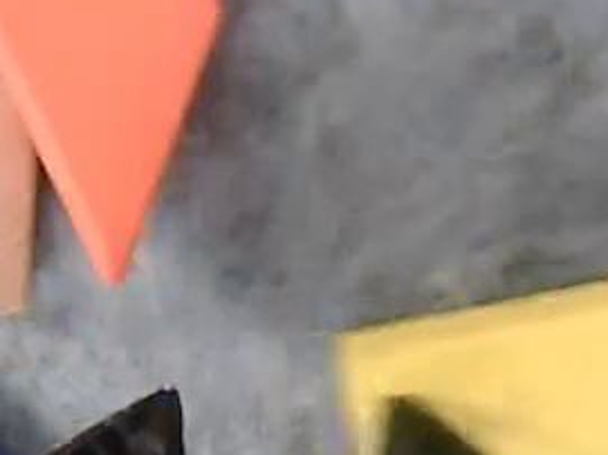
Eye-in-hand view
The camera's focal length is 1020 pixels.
The distance from the camera to the point at [344, 169] is 129mm.
The point at [299, 66] is at a depth of 125mm.
The camera is separated from the point at [555, 281] by 134mm.
The point at [555, 281] lies at a distance from the point at [225, 328] of about 43mm.
In camera coordinates, the point at [194, 290] has a depth of 134mm.
In this image, the depth of the point at [225, 328] is roughly 136mm.
